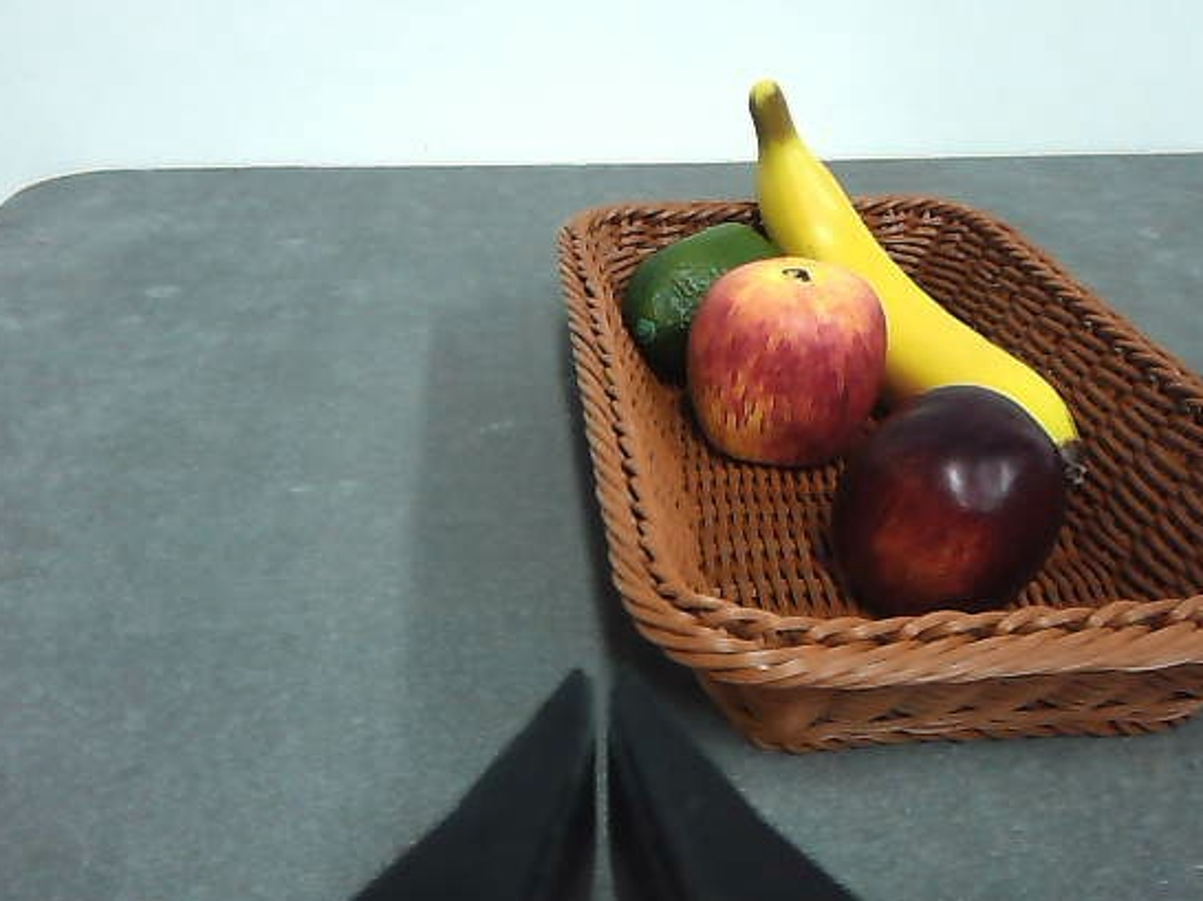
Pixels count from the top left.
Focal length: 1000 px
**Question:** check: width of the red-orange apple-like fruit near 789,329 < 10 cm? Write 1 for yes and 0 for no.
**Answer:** 1

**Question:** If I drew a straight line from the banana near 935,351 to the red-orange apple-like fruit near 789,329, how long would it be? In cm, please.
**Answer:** Roughly 6.7 cm.

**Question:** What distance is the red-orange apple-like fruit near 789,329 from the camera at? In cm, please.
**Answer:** Roughly 32.8 cm.

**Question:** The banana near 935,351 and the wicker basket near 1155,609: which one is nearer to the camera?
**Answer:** The wicker basket.

